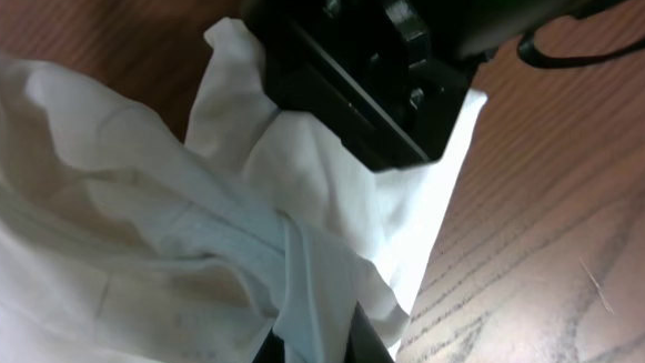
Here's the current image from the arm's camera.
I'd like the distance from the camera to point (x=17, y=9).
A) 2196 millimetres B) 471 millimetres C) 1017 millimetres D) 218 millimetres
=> D
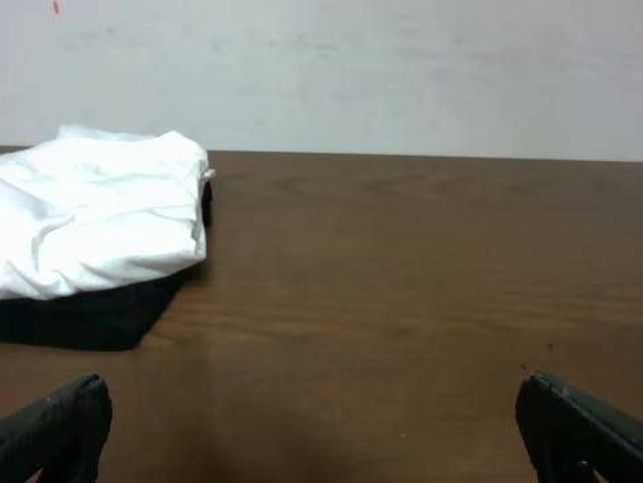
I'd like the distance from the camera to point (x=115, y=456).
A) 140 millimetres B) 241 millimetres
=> B
